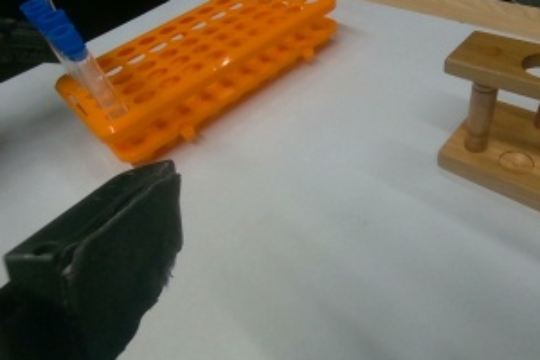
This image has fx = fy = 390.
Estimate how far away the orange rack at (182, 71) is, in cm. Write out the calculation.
Actual size ≈ 23.4 cm
Opposite edges: (90, 127), (333, 0)
Size in the image = √((333 − 90)² + (127 − 0)²) = 274 px
Distance from the camera = focal length × actual size ÷ size in the image = 390 × 23.4 ÷ 274 = 33.3 cm
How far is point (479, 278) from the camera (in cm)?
20.8
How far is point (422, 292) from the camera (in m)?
0.208
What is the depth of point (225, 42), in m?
0.342
